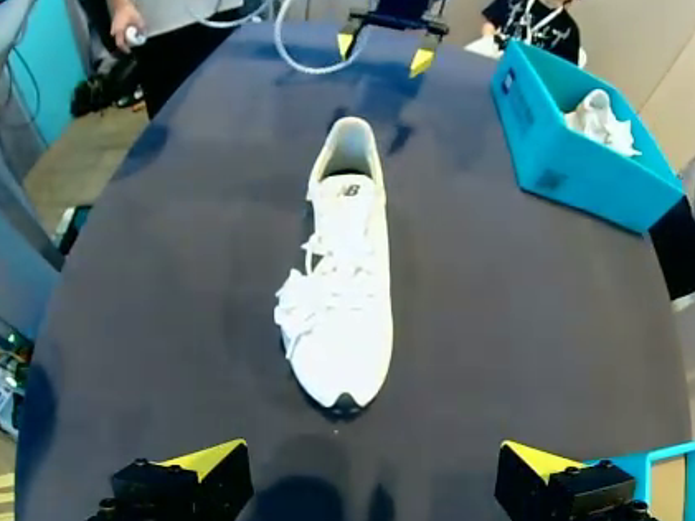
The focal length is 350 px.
> What is the depth value of pixel [416, 300]? Measure in inches. Reply in plain English.
14.9 inches.
> Find the depth of pixel [230, 121]. Measure in inches. Reply in plain English.
It's about 20.8 inches away.
> depth of pixel [93, 246]
Measure in inches. Reply in plain English.
Roughly 15.2 inches from the viewpoint.
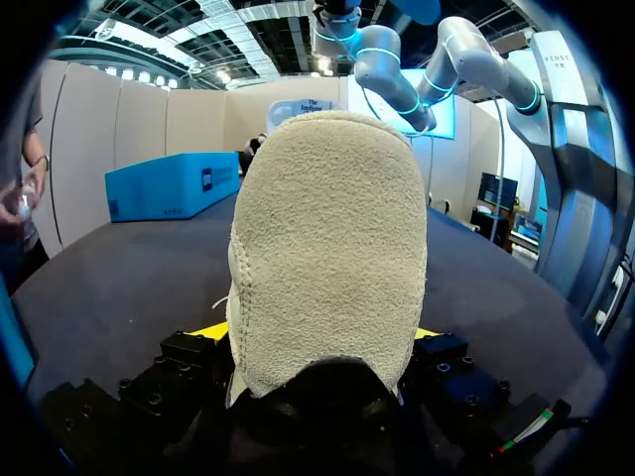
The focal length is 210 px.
> What is the depth value of pixel [212, 225]? Measure in inches. Reply in plain English.
13.8 inches.
> Find the depth of pixel [415, 108]. Measure in inches. Reply in plain English.
It's about 17.9 inches away.
> depth of pixel [300, 252]
Measure in inches. Reply in plain English.
Roughly 2.2 inches from the viewpoint.
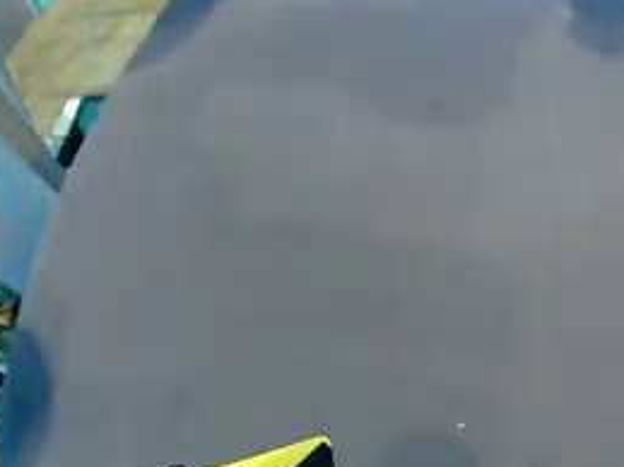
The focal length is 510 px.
> What is the depth value of pixel [295, 328]? Measure in inches. Reply in plain English.
13.9 inches.
> Find the depth of pixel [569, 304]. Measure in inches. Reply in plain English.
It's about 12.4 inches away.
> depth of pixel [143, 371]
Measure in inches. Reply in plain English.
Roughly 14.5 inches from the viewpoint.
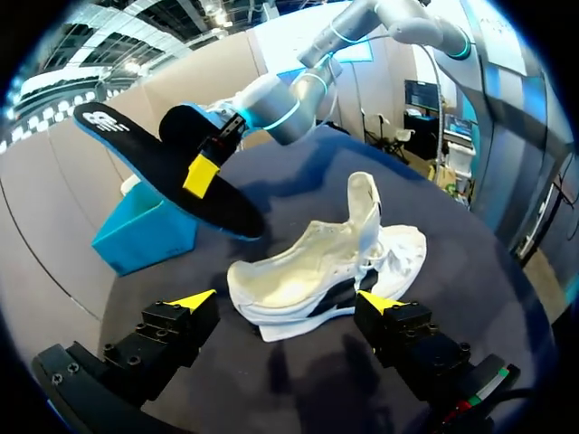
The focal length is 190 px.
> What is the depth value of pixel [206, 297]? Measure in inches. Reply in plain English.
3.7 inches.
> Find the depth of pixel [363, 203]. Measure in inches. Reply in plain English.
It's about 7.7 inches away.
> depth of pixel [280, 321]
Measure in inches. Reply in plain English.
Roughly 7.9 inches from the viewpoint.
